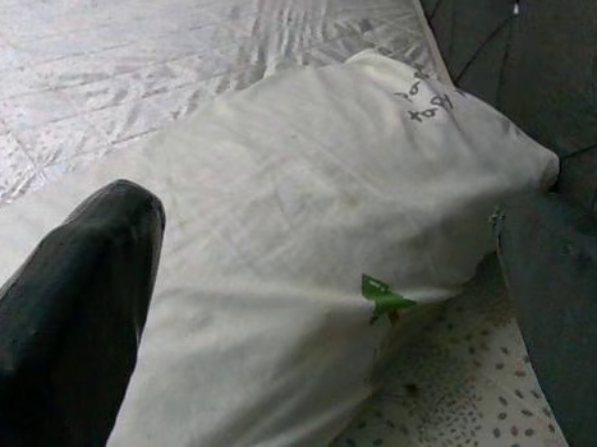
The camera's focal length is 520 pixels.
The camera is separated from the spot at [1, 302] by six centimetres.
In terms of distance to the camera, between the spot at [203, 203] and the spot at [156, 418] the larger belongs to the spot at [203, 203].
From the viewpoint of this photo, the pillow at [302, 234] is thirty-eight centimetres away.
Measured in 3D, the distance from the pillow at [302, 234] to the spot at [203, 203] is eight centimetres.
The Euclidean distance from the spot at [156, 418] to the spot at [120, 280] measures twenty-five centimetres.
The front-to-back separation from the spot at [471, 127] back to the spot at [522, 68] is eleven centimetres.
